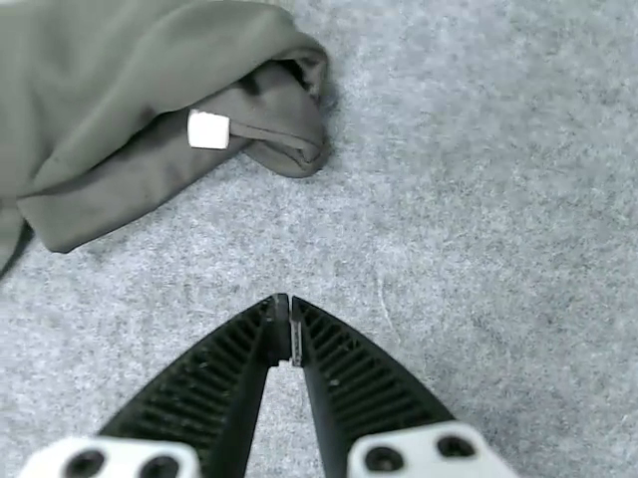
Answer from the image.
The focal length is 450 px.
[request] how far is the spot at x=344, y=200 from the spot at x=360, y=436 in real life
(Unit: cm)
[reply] 13.8cm
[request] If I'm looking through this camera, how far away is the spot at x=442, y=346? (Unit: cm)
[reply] 22.1cm
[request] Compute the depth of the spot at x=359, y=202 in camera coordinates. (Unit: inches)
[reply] 8.2in
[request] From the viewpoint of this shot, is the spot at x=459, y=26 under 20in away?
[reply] yep
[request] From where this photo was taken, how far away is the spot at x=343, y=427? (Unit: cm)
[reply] 8.3cm
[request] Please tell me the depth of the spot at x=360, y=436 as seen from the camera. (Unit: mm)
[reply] 80mm
